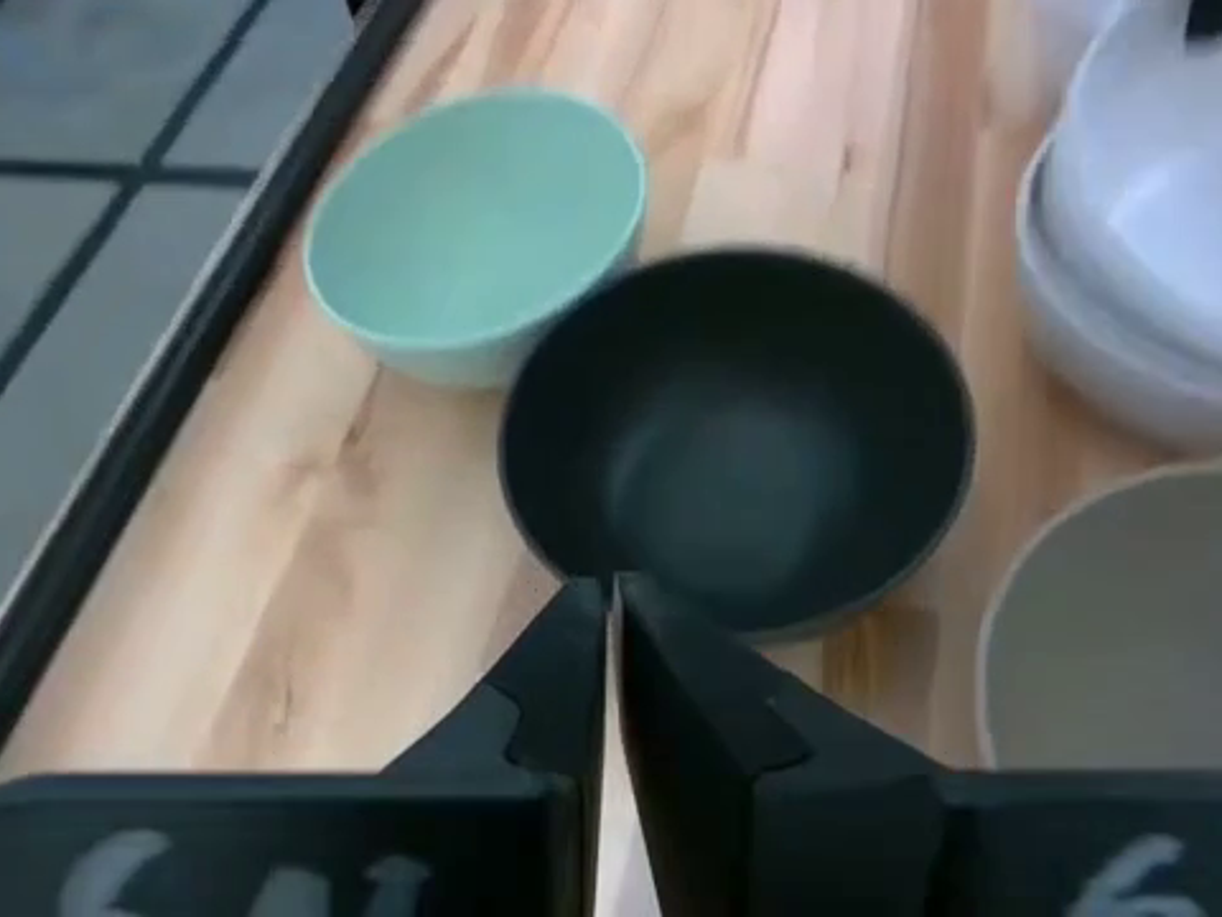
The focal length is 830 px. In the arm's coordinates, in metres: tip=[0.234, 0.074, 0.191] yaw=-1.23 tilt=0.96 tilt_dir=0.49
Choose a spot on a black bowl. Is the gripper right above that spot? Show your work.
Black bowl: pixel (737, 459)
Going straight down, the gripper lands at: (685, 856)
Offset right in the picture ≈ 0.035 m
Offset up in the picture ≈ 0.133 m
Picture right, in the arm's axes = (cos(yaw), sin(yaw)) = (cos(-1.23), sin(-1.23)) = (0.334, -0.942)
Picture up, in the arm's axes = (-sin(yaw), cos(yaw)) = (0.942, 0.334)
Move = offset right × picture right + offset up × picture up = 0.035 × (0.334, -0.942) + 0.133 × (0.942, 0.334) = (0.137, 0.011) m
Target = tip + move = (0.234, 0.074) + (0.137, 0.011) = (0.371, 0.085) m
Length of the move = √(0.137² + 0.011²) = 0.137 m
Lined up (within 0.02 m)? 0.137 ≥ 0.02, so no
